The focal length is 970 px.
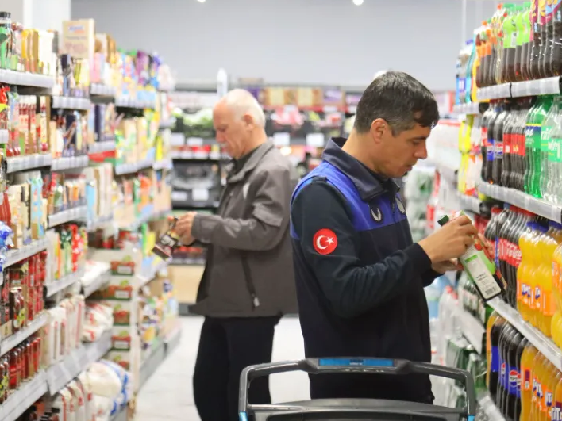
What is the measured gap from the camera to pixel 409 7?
1480cm

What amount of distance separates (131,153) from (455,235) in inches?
185

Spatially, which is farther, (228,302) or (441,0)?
(441,0)

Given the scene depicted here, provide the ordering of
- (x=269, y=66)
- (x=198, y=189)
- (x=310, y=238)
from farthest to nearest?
(x=269, y=66) → (x=198, y=189) → (x=310, y=238)

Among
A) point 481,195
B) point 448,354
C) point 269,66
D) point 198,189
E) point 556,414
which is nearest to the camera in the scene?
point 556,414

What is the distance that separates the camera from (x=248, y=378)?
2460 mm

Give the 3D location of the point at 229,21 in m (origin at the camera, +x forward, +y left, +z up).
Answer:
(14.69, 0.79, 2.87)

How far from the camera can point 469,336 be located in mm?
4618

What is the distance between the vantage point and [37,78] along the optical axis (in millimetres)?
4469

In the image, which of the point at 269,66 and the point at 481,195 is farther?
the point at 269,66

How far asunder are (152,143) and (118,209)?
1.31 m

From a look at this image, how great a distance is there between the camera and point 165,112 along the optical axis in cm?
853

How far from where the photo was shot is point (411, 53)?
14.8 m

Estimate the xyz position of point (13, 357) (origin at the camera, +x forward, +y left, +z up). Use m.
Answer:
(4.27, 1.17, -0.64)

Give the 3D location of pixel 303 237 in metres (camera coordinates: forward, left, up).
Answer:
(2.67, -0.06, -0.07)

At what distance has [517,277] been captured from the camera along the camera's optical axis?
3590mm

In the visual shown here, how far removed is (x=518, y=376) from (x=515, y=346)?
0.37 ft

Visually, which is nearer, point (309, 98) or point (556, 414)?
point (556, 414)

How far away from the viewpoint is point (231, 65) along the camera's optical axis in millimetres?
14700

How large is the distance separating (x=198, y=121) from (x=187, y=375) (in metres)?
4.02

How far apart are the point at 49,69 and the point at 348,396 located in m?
2.71

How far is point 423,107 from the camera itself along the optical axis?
8.82 feet

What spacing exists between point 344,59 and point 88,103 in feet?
31.8
